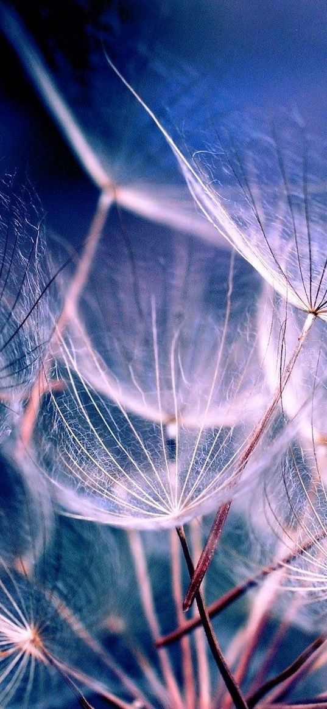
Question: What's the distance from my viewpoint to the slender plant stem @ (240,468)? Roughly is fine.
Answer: About 3 cm.

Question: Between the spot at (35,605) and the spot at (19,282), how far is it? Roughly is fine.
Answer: It comes to 2 cm.

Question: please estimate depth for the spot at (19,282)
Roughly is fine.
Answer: Around 3 cm.

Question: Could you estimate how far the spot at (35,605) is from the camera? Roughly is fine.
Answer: 4 cm, roughly.

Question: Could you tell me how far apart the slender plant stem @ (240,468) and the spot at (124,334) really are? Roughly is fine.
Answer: 1 cm or so.

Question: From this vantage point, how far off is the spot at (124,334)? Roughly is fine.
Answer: 4 cm from the camera.

